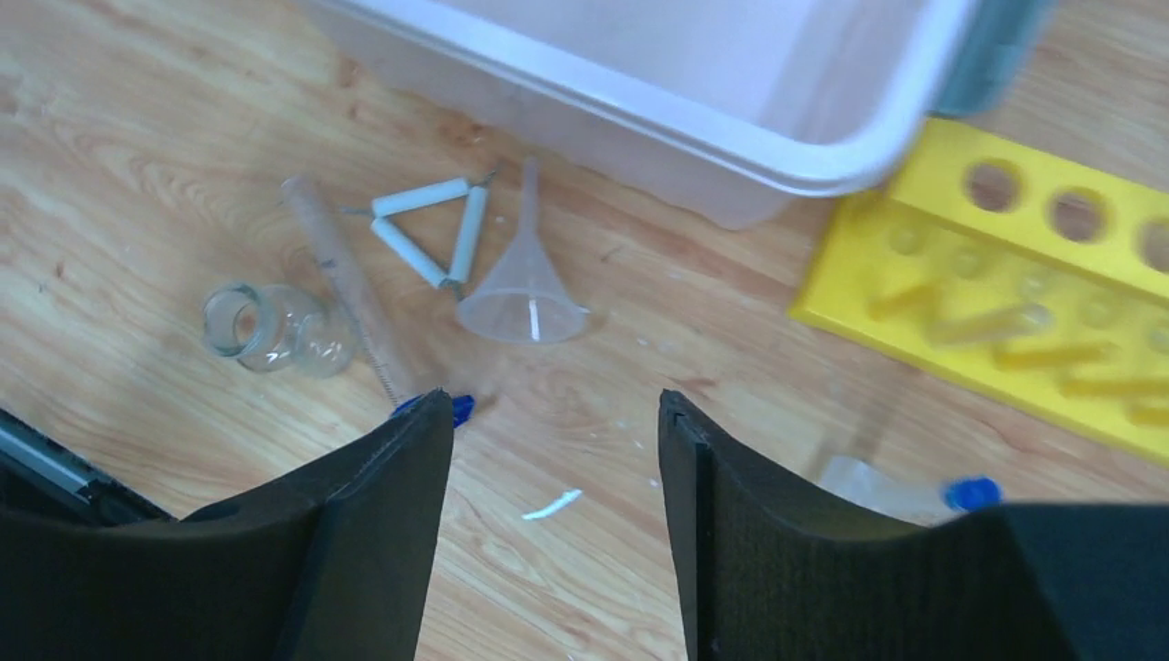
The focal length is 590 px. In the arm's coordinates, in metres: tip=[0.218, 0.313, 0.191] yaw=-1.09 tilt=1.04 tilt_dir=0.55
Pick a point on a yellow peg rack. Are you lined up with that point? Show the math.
Yellow peg rack: at (987, 274)
Spot straight below the gripper: (603, 419)
Error right in the picture ≈ 0.194 m
Error up in the picture ≈ 0.071 m
Picture right, in the arm's axes = (cos(yaw), sin(yaw)) = (cos(-1.09), sin(-1.09)) = (0.462, -0.887)
Picture up, in the arm's axes = (-sin(yaw), cos(yaw)) = (0.887, 0.462)
Move = error right × picture right + error up × picture up = 0.194 × (0.462, -0.887) + 0.071 × (0.887, 0.462) = (0.153, -0.139) m
New position = tip + move = (0.218, 0.313) + (0.153, -0.139) = (0.371, 0.174) m
Length of the move = √(0.153² + (-0.139)²) = 0.207 m
Lined up (within 0.02 m)? 0.207 ≥ 0.02, so no
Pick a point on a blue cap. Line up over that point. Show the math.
Blue cap: at (960, 496)
Spot straight below the gripper: (603, 419)
Error right in the picture ≈ 0.142 m
Error up in the picture ≈ -0.031 m
Picture right, in the arm's axes = (cos(yaw), sin(yaw)) = (cos(-1.09), sin(-1.09)) = (0.462, -0.887)
Picture up, in the arm's axes = (-sin(yaw), cos(yaw)) = (0.887, 0.462)
Move = error right × picture right + error up × picture up = 0.142 × (0.462, -0.887) + (-0.031) × (0.887, 0.462) = (0.038, -0.140) m
New position = tip + move = (0.218, 0.313) + (0.038, -0.140) = (0.256, 0.173) m
Length of the move = √(0.038² + (-0.140)²) = 0.145 m
Already lined up (within 0.02 m)? 0.145 ≥ 0.02, so no
